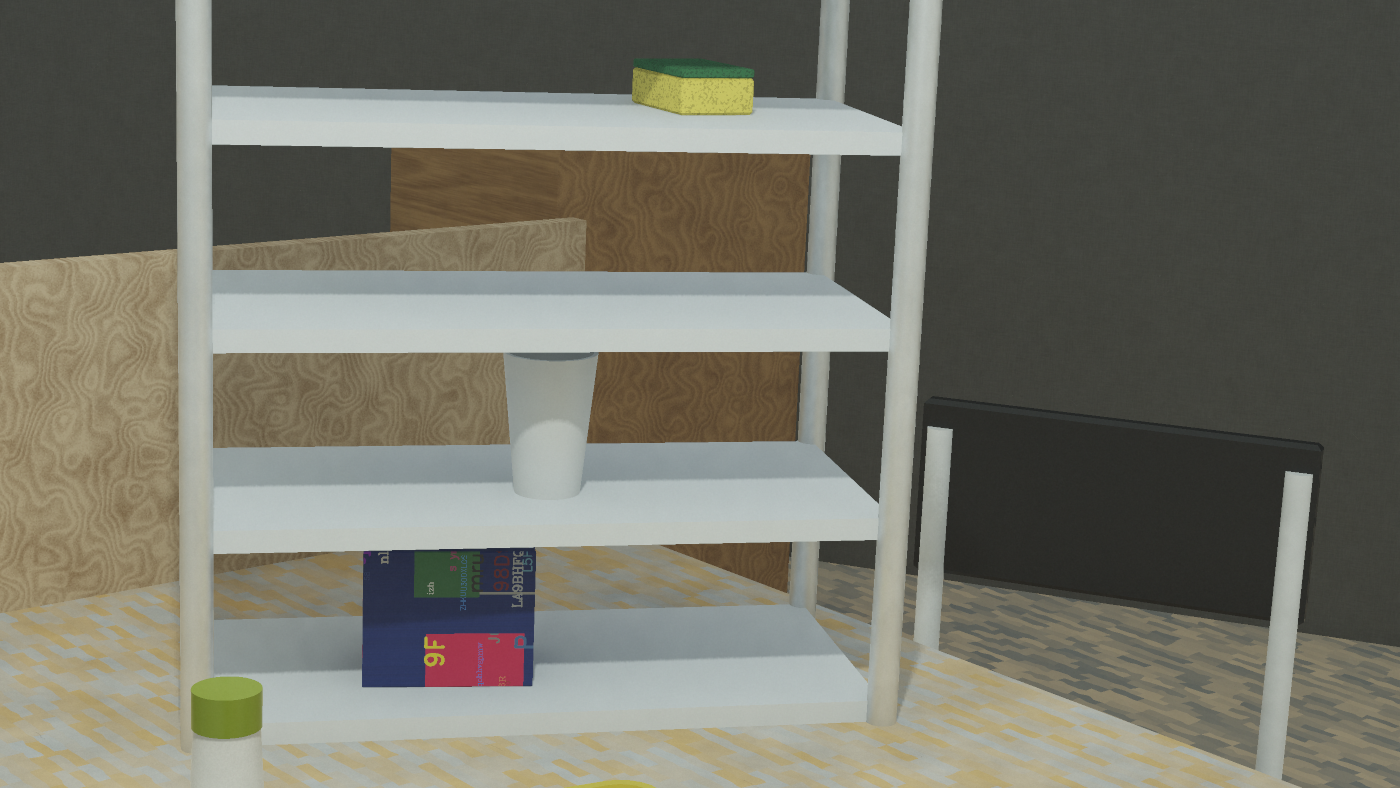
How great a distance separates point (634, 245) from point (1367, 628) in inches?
69.25

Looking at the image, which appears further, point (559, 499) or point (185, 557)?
point (559, 499)

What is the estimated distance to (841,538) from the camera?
1.597m

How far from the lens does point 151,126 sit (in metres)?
5.231

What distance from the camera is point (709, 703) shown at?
1.611 meters

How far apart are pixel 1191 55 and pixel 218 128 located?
3.220 metres

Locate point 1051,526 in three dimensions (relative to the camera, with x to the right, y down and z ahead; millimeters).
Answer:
(377, 142, 2489)

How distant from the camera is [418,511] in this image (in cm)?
156.8

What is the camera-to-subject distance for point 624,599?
1882mm

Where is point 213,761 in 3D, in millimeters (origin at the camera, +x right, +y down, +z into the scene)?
(-205, 155, 979)

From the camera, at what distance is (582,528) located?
155.6 cm

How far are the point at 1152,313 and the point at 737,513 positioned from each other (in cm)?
304.0

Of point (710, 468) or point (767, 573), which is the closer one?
point (710, 468)

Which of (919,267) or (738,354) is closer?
(919,267)

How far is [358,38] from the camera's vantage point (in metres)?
5.003

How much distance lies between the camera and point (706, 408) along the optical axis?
380.6 cm

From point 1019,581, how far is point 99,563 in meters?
1.070
